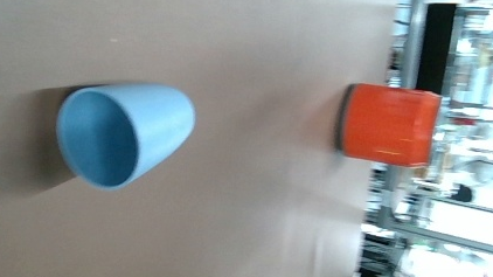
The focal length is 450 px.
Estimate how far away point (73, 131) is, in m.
0.358
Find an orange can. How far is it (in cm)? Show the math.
Pixel: (386, 124)
Edges: (339, 115), (433, 132)
Size in pixels = √((433 − 339)² + (132 − 115)²) = 96 px
Real size ≈ 20.0 cm
Distance from the camera = focal length × real size ÷ size in pixels = 450 × 20.0 ÷ 96 = 93.8 cm
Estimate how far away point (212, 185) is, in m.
0.586
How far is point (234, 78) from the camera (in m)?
0.582
